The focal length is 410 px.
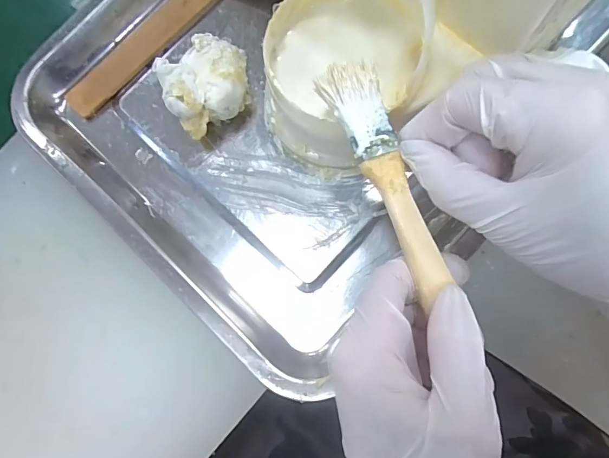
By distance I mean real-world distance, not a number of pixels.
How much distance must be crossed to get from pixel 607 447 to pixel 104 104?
0.462m

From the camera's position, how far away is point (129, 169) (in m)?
0.271

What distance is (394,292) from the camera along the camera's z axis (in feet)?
0.572

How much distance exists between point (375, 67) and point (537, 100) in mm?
110

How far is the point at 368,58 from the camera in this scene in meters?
0.229

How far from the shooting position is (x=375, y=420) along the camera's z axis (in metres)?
0.149

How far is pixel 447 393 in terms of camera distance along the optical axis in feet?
0.484

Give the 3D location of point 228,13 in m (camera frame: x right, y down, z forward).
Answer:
(-0.052, -0.149, 0.283)

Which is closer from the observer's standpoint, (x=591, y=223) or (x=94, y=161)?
(x=591, y=223)

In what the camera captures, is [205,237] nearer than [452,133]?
No

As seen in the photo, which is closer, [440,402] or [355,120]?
[440,402]

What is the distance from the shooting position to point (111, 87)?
0.280 metres

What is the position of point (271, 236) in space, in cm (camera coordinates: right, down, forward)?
(-2.1, 0.5, 25.8)

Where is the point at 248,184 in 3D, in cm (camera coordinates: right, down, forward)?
(-3.6, -2.9, 26.3)

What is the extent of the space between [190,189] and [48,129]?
100 millimetres

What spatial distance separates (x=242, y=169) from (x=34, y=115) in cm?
13.9

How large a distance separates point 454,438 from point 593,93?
12.3cm

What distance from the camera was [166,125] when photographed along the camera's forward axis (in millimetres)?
274

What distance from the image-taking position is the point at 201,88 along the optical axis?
0.241 m

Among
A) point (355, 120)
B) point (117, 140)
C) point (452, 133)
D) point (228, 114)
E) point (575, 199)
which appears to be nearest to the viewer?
point (575, 199)

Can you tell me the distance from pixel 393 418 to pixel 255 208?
6.04 inches

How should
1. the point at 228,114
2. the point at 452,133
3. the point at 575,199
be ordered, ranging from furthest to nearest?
the point at 228,114 → the point at 452,133 → the point at 575,199

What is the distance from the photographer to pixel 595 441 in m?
0.328
